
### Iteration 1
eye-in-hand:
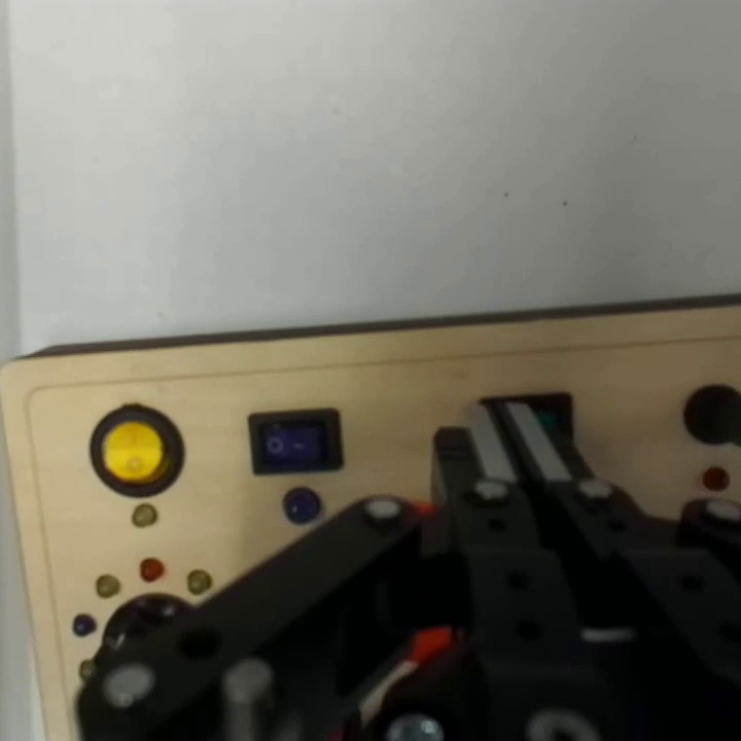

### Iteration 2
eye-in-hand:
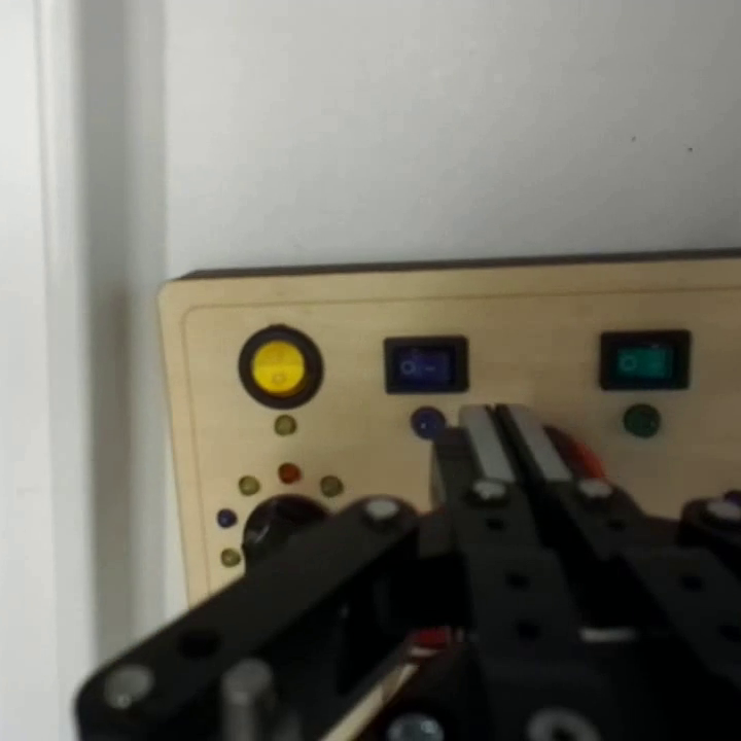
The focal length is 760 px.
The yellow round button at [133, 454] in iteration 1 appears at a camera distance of 0.18 metres.
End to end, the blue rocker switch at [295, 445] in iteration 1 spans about 0.02 metres.
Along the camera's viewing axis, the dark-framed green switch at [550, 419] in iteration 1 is 0.17 metres out.
